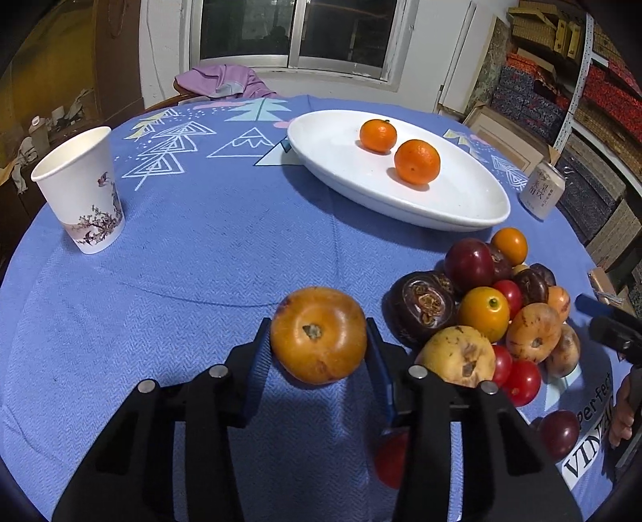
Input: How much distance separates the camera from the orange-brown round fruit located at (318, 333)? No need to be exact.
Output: 10 cm
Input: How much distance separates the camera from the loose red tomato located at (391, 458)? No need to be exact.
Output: 7 cm
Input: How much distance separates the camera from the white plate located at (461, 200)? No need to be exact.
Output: 24 cm
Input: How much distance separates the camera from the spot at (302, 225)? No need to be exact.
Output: 18 cm
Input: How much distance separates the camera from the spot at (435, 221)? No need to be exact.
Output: 16 cm
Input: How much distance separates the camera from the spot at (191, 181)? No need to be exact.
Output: 21 cm
